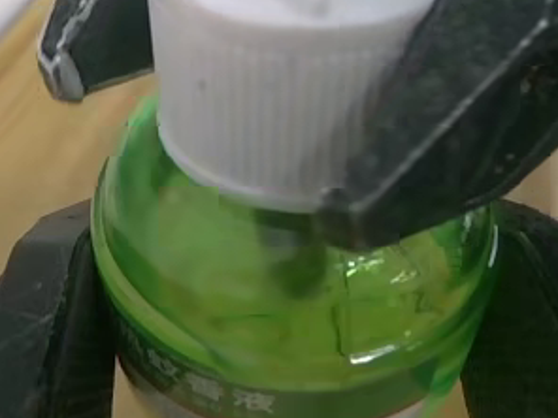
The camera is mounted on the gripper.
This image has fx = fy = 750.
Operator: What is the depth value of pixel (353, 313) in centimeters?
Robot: 7 centimetres
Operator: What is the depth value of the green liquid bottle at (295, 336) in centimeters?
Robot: 7 centimetres
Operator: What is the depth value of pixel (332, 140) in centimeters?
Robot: 6 centimetres
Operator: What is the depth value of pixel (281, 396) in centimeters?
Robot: 7 centimetres
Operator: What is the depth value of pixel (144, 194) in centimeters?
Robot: 7 centimetres
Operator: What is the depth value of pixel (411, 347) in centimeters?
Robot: 7 centimetres
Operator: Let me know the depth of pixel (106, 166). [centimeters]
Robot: 7 centimetres
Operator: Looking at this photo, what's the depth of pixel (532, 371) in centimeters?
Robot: 7 centimetres
